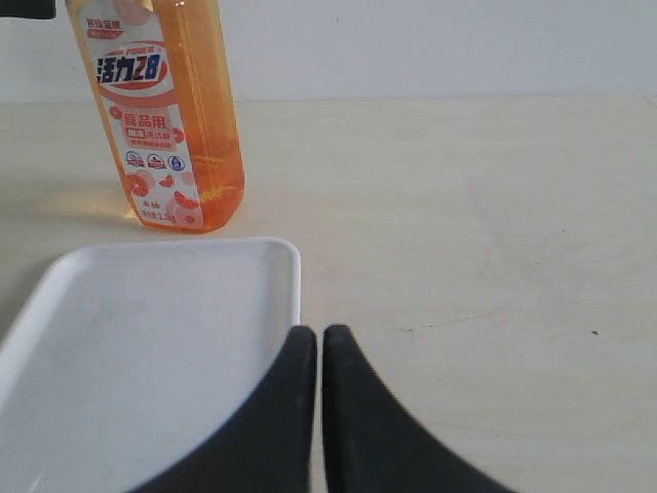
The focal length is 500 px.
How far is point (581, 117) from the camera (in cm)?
60.7
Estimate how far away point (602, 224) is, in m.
0.44
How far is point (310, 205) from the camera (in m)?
0.47
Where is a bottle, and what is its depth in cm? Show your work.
Position in the image: (154, 53)
Endpoints: (103, 121), (232, 101)
Apparent span = √((232 - 103)² + (121 - 101)²) = 131 px
Real span ≈ 9.6 cm
Depth = focal length × real span / apparent span = 500 × 9.6 / 131 = 36.6 cm
